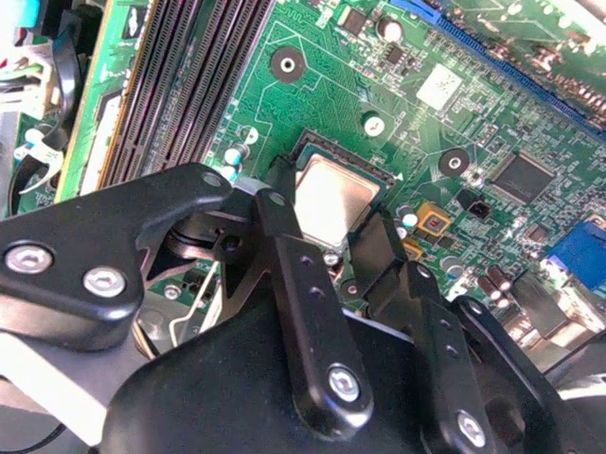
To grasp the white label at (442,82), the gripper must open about 1 cm.
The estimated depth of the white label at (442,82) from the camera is 13 cm.
